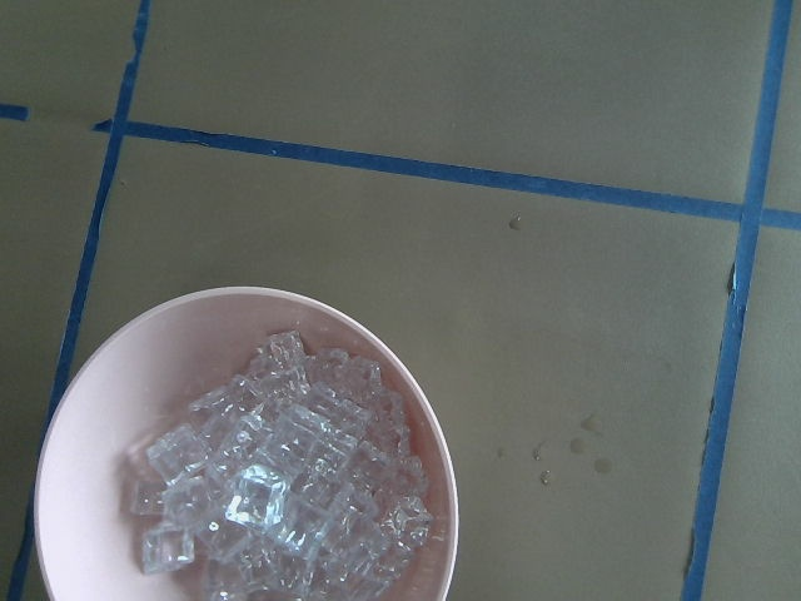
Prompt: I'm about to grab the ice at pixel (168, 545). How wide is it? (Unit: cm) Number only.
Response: 2.8

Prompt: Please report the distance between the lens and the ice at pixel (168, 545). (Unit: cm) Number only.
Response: 32.0

